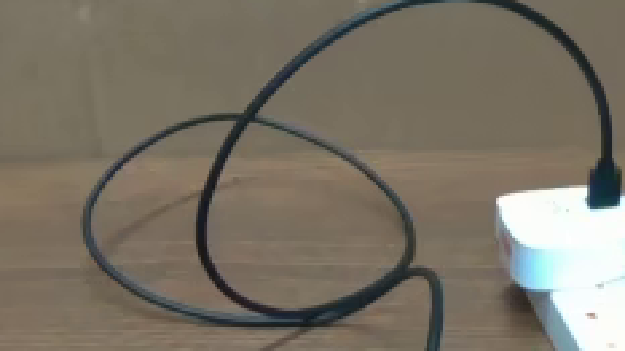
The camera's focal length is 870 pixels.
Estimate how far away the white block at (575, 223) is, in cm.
42.6
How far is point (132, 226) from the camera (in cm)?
54.7
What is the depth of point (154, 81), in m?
0.625
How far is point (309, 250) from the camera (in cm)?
50.8
